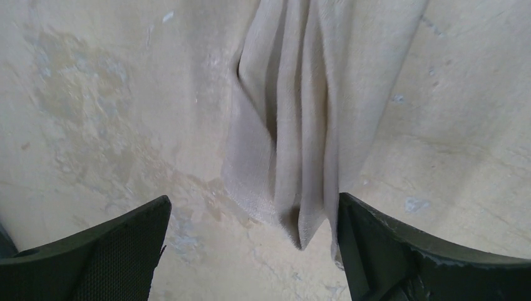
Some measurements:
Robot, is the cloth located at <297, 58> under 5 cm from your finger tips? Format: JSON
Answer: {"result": false}
